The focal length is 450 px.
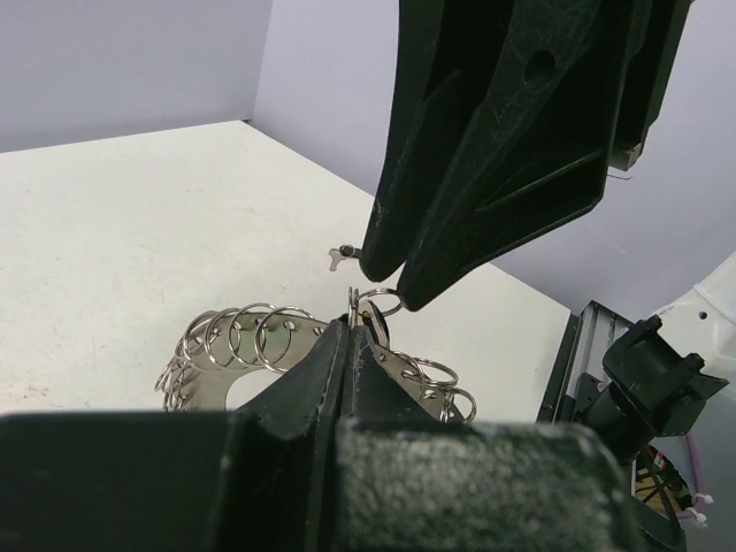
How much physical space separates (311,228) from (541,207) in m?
0.52

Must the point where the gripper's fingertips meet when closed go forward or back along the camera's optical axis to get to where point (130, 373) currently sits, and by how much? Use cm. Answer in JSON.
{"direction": "forward", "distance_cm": 22.8}

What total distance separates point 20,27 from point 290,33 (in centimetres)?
43.3

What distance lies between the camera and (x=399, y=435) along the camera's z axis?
3.3 centimetres

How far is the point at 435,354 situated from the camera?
52.0cm

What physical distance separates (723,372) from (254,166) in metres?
0.67

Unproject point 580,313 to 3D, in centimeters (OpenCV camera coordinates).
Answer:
(35.6, 5.3, 74.7)

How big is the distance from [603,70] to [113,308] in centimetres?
43.7

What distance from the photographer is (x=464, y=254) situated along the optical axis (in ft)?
0.49

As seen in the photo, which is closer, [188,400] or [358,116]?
[188,400]

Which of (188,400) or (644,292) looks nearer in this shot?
(188,400)

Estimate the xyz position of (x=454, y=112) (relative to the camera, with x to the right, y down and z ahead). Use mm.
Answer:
(27, -52, 139)

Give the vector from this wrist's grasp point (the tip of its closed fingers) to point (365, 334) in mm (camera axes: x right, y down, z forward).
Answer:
(5, -2, -19)

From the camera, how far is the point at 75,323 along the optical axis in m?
0.40

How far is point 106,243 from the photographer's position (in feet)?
1.61

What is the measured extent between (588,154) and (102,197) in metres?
0.57

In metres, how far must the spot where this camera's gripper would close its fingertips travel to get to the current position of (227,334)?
0.05

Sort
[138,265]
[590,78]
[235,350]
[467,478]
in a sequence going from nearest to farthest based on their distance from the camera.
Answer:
[467,478] → [590,78] → [235,350] → [138,265]

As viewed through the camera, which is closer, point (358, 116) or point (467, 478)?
point (467, 478)

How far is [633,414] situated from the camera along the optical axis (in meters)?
0.43

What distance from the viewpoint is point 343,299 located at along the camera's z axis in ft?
1.79

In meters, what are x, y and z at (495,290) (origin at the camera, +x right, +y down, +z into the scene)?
(0.194, 0.014, 0.678)

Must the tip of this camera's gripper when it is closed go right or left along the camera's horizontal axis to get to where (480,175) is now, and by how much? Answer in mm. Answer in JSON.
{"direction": "right", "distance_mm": 38}

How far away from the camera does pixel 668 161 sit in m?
0.61

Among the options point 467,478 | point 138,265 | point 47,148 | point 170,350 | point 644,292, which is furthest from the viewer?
point 644,292

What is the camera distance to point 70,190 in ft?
1.77

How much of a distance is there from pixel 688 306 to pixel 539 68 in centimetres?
37.1
